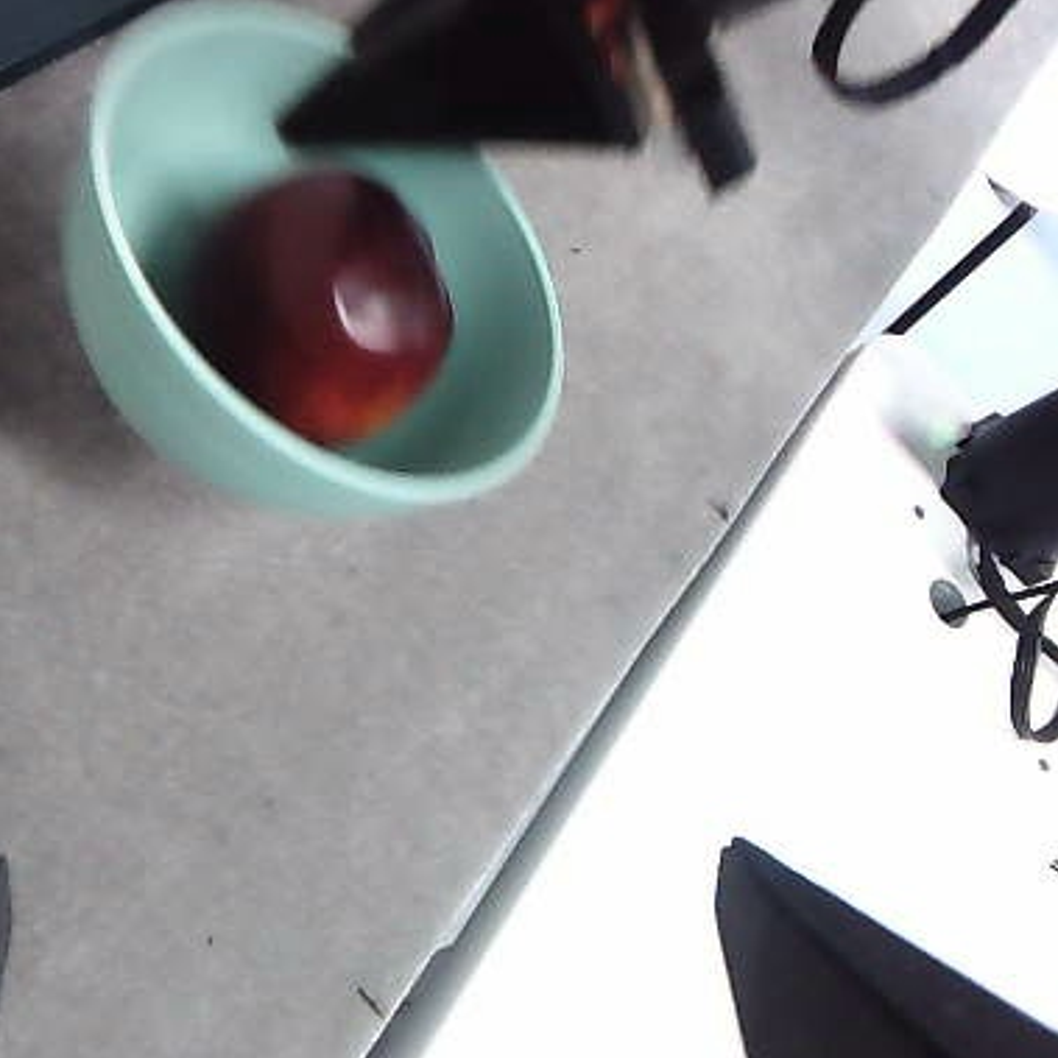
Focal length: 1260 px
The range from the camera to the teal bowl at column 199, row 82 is 30 cm.
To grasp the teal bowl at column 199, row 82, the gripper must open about 12 cm.
